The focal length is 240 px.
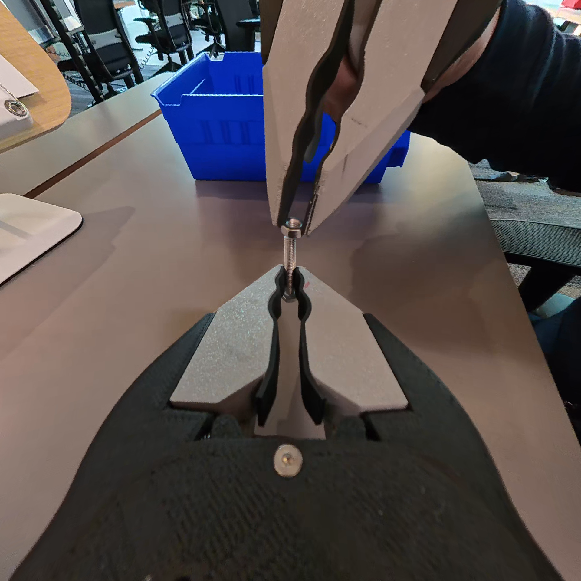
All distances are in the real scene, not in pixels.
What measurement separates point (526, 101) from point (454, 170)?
19.7 centimetres

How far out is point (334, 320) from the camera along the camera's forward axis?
0.092m

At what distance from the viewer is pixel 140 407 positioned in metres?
0.063

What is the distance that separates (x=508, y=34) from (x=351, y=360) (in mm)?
232

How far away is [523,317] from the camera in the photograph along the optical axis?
211 mm

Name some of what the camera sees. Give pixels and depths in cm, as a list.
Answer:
- silver bolt (289, 256): 12.3 cm
- silver hex nut (291, 228): 10.7 cm
- blue bin (220, 125): 28.5 cm
- grey table (125, 251): 26.5 cm

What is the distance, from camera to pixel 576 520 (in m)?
0.133

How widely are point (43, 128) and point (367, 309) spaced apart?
337 mm

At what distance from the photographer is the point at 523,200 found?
157.1cm

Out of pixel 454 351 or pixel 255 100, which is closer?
pixel 454 351

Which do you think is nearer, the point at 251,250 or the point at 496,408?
the point at 496,408

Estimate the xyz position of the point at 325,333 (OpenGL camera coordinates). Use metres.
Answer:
(0.012, -0.015, -0.086)

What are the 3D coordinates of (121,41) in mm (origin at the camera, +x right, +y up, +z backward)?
(-1564, 2309, -2256)

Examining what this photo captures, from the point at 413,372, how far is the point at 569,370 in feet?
0.950

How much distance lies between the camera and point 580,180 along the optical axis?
0.234 meters

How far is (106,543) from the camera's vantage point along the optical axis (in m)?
0.040

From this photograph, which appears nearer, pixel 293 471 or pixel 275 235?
pixel 293 471

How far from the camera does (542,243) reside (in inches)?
14.13
